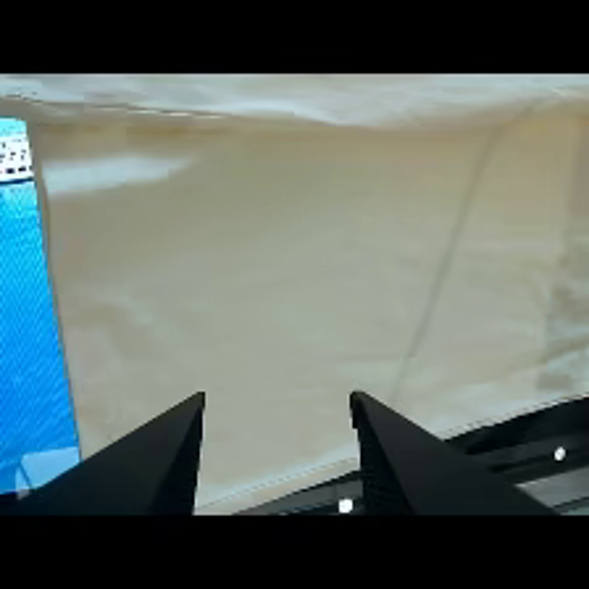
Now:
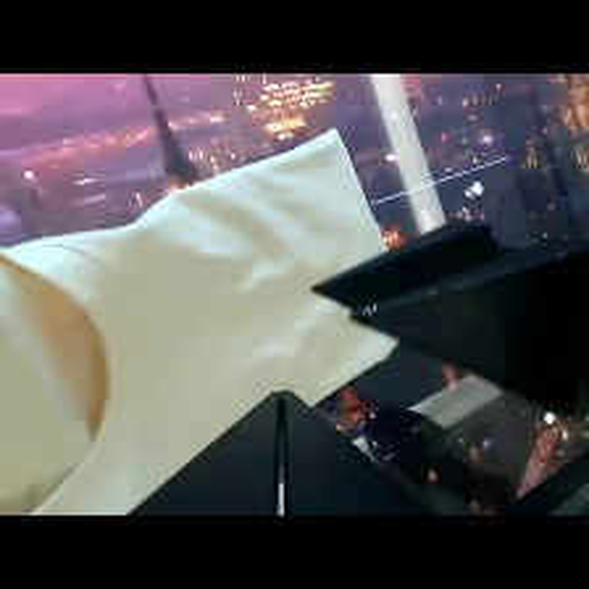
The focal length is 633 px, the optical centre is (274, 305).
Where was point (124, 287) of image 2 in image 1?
out of view
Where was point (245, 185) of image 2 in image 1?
out of view
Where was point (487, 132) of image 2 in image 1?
out of view
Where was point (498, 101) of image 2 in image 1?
out of view
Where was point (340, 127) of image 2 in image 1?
out of view
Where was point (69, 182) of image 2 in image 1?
out of view
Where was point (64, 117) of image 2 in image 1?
out of view
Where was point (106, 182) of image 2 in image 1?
out of view
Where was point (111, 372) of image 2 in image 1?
out of view
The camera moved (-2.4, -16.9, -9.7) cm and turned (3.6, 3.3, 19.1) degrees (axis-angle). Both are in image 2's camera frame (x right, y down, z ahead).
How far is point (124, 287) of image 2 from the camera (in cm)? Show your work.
Same point in image 1: out of view, so can't triangulate
Depth ≈ 40.6 cm
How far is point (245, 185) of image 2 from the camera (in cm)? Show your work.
Same point in image 1: out of view, so can't triangulate
Depth ≈ 44.6 cm
